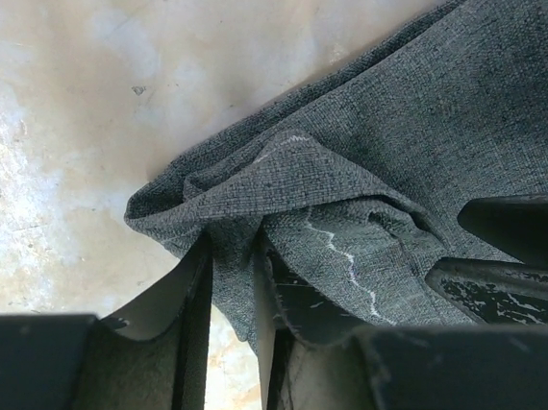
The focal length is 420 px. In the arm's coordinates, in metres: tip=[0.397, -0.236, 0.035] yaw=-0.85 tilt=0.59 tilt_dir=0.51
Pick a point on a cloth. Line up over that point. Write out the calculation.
Cloth: pixel (455, 119)
Spot straight below the gripper: (233, 245)
Error right in the image ≈ 0.084 m
Error up in the image ≈ 0.044 m
Image right, in the arm's axes = (cos(yaw), sin(yaw)) = (cos(-0.85), sin(-0.85)) = (0.660, -0.751)
Image up, in the arm's axes = (-sin(yaw), cos(yaw)) = (0.751, 0.660)
Move = error right × image right + error up × image up = 0.084 × (0.660, -0.751) + 0.044 × (0.751, 0.660) = (0.088, -0.034) m
New position = tip + move = (0.397, -0.236) + (0.088, -0.034) = (0.485, -0.270) m
Length of the move = √(0.088² + (-0.034)²) = 0.094 m
Lined up before the move (within 0.02 m)? 0.094 ≥ 0.02, so no
